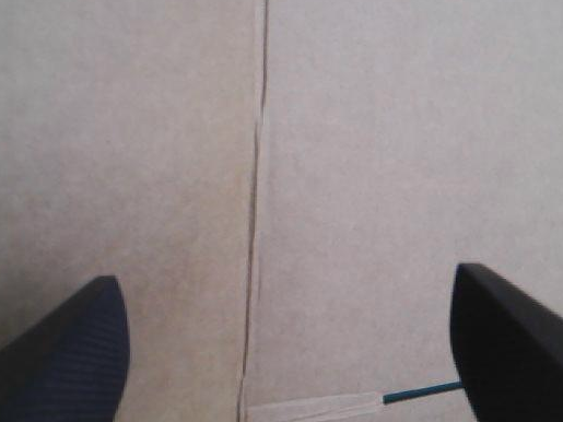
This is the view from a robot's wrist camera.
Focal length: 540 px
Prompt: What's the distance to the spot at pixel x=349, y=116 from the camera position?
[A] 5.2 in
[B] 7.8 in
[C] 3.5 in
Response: B

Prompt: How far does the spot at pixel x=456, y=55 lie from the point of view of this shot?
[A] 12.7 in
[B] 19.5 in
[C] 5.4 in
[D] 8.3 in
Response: D

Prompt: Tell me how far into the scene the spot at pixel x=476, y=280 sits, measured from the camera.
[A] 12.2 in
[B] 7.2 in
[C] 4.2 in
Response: C

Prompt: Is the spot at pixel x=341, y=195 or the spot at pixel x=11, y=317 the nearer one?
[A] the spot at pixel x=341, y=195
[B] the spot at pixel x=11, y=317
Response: B

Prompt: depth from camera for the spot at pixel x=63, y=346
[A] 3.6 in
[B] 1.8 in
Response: A

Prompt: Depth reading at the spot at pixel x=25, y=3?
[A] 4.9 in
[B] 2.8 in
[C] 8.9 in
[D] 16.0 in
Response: A

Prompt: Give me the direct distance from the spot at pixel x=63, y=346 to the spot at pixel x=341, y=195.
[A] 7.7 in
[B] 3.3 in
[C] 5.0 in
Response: C

